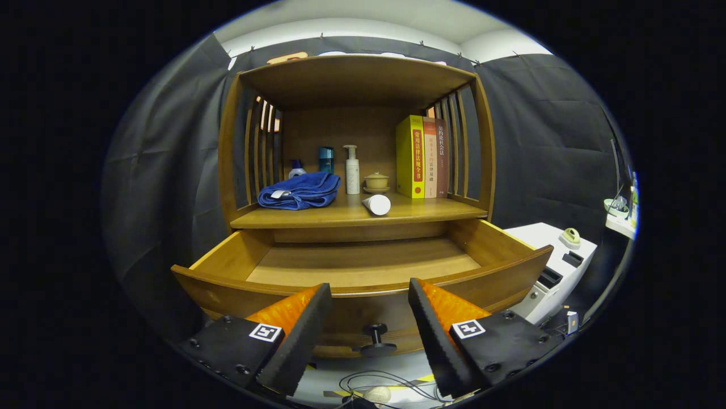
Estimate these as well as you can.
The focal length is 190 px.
How far off is the teal bottle at (325, 159) from whoever took this picture (cm)? Just the number. -> 58.4
I'd like to know which is nearer the camera: the blue towel at (300, 192) or the white pump bottle at (352, 169). -> blue towel
Tell me whether the small spray bottle at (296, 168) is closer to the camera than the spot at (277, 199). Answer yes or no. -> no
what depth is the countertop at (431, 213) at
Answer in cm. Just the number. -> 34.9
Estimate the camera's range to the white tube at (377, 204). Answer in cm. Just the number. -> 32.8
Which has more distance from the camera: the spot at (282, 136) or the spot at (420, 131)? -> spot at (282, 136)
From the white tube at (377, 204), how far is the small spray bottle at (296, 168) (cm)? Just the number. -> 40.5
